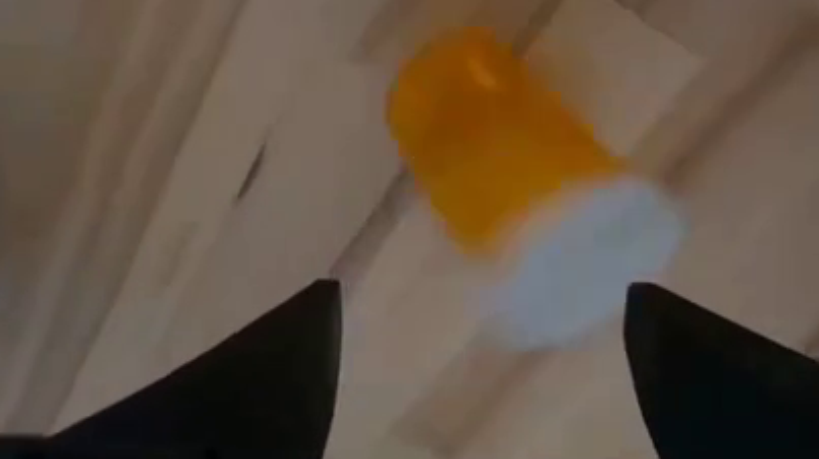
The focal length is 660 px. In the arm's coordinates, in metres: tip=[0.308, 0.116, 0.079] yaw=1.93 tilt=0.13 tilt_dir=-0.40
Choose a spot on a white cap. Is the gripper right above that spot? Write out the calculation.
White cap: at (596, 244)
Going straight down, the gripper lands at: (497, 246)
Offset right in the picture ≈ 0.020 m
Offset up in the picture ≈ -0.002 m
Picture right, in the arm's axes = (cos(yaw), sin(yaw)) = (cos(1.93), sin(1.93)) = (-0.352, 0.936)
Picture up, in the arm's axes = (-sin(yaw), cos(yaw)) = (-0.936, -0.352)
Move = offset right × picture right + offset up × picture up = 0.020 × (-0.352, 0.936) + (-0.002) × (-0.936, -0.352) = (-0.005, 0.019) m
New position = tip + move = (0.308, 0.116) + (-0.005, 0.019) = (0.303, 0.135) m
Distance to move = √((-0.005)² + 0.019²) = 0.01965 m
Lined up (within 0.02 m)? 0.01965 < 0.02, so yes
